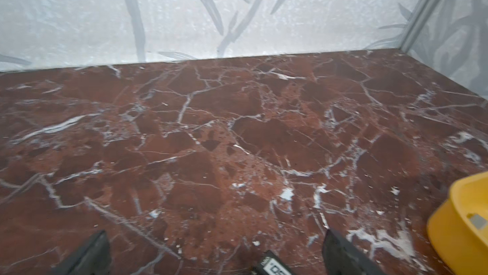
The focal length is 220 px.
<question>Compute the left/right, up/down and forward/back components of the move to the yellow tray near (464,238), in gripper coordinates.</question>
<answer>right 24.8 centimeters / down 11.4 centimeters / forward 8.3 centimeters</answer>
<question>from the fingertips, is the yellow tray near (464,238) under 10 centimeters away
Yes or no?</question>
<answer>no</answer>
